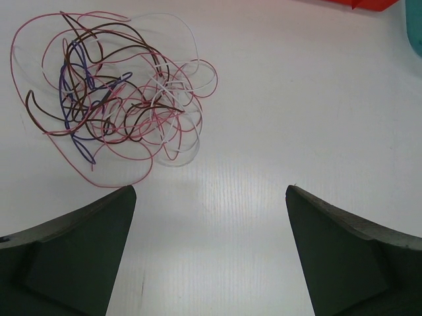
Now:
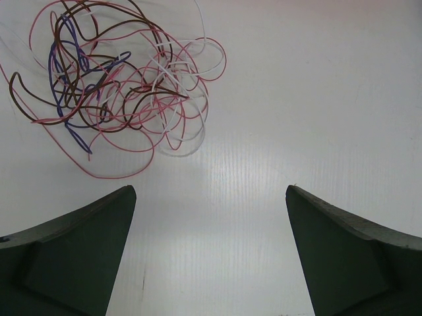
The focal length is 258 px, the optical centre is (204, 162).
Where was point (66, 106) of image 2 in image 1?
[73, 120]
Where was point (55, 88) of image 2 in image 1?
[64, 104]
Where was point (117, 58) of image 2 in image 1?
[119, 78]
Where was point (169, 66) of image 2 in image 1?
[166, 84]
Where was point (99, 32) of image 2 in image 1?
[104, 56]
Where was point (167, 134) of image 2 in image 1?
[165, 145]
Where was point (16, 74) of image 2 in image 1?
[31, 91]
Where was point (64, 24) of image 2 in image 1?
[73, 49]
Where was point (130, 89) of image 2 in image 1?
[132, 105]
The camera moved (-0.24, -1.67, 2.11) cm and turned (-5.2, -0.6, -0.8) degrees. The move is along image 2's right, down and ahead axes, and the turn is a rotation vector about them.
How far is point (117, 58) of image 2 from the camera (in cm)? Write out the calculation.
Same point in image 1: (119, 78)
Lens distortion: small
Without the rotation = (119, 78) rotated by (5.2, 0.6, 0.8) degrees = (120, 50)
Shift in y = 50 − 58 = -8 px, too small to triangulate
Depth by eye ≈ 26.8 cm
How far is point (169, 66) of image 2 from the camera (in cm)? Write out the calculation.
Same point in image 1: (166, 84)
Lens distortion: small
Without the rotation = (166, 84) rotated by (5.2, 0.6, 0.8) degrees = (169, 57)
Shift in y = 57 − 66 = -9 px, too small to triangulate
Depth by eye ≈ 28.0 cm
